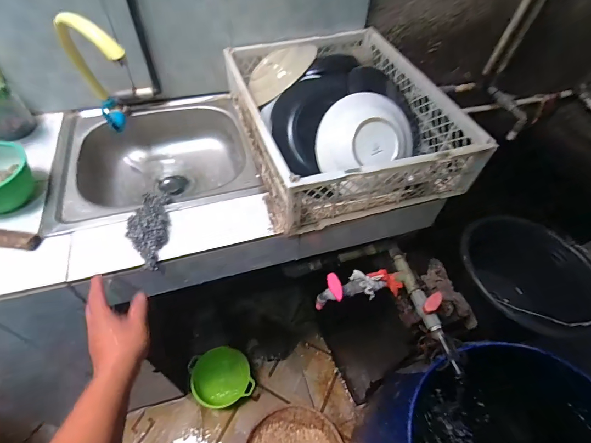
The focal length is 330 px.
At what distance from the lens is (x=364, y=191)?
586 mm

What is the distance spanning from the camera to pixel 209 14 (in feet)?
2.39

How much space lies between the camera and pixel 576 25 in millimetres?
1217

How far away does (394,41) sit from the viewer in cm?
92.3

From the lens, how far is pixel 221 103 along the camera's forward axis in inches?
35.41

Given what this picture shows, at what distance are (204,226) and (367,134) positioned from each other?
35.0 centimetres

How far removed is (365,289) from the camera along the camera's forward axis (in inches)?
28.06

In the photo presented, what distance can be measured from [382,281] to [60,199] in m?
0.68

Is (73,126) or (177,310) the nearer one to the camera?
(73,126)

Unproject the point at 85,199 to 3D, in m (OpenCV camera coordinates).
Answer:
(-0.423, -0.044, 0.655)

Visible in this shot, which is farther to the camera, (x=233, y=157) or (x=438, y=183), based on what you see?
(x=233, y=157)

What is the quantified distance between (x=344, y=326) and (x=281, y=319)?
14.34 inches

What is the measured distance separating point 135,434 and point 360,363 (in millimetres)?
842

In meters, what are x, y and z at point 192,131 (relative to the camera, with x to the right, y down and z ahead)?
(-0.291, -0.254, 0.917)

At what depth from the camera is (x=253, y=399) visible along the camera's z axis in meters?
1.22

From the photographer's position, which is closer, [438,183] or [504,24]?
[438,183]

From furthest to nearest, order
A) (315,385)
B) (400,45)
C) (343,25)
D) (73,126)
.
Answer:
1. (315,385)
2. (400,45)
3. (343,25)
4. (73,126)

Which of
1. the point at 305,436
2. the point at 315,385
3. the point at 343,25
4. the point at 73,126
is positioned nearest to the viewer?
the point at 73,126

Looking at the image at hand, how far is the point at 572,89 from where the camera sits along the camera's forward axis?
1326 mm

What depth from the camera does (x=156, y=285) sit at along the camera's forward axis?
23.95 inches

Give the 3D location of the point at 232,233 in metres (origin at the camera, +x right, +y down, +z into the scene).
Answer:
(-0.118, 0.023, 0.611)

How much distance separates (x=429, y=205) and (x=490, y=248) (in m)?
0.26

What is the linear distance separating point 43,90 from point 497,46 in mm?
1305
